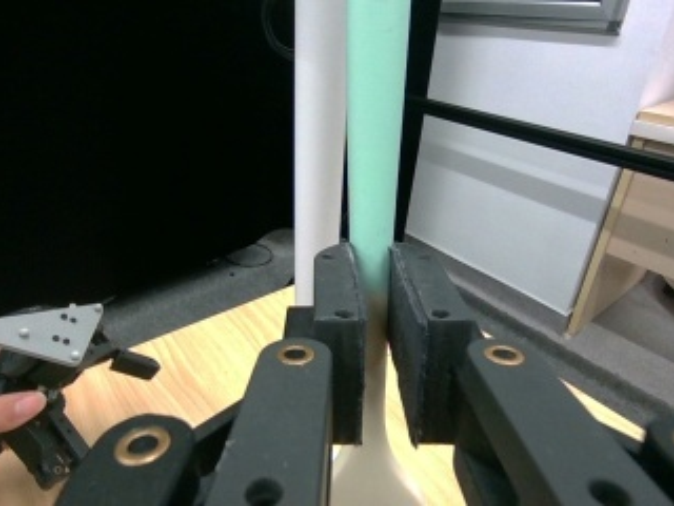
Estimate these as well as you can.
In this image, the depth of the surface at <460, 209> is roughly six feet.
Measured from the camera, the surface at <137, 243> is five feet away.
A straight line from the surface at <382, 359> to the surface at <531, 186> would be five feet long.
